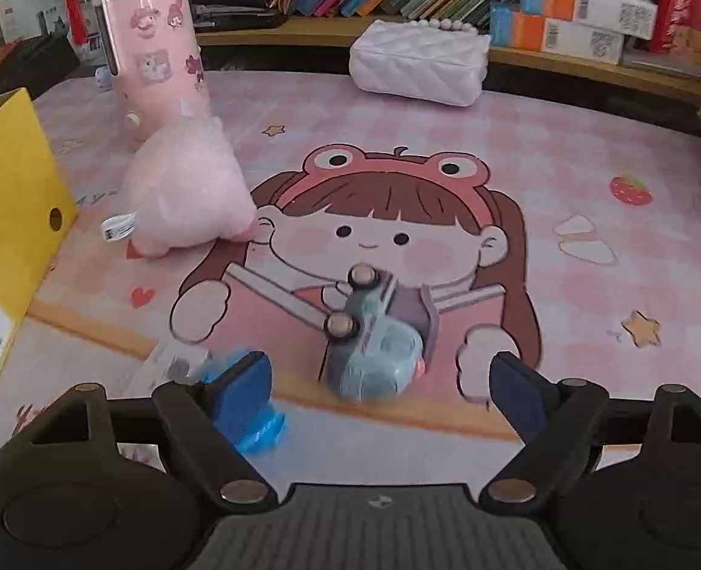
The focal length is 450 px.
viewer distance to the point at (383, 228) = 11 inches
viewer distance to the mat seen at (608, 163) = 13 inches
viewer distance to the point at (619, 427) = 3 inches
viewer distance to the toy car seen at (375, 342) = 7 inches
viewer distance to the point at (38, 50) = 21 inches
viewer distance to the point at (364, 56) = 15 inches
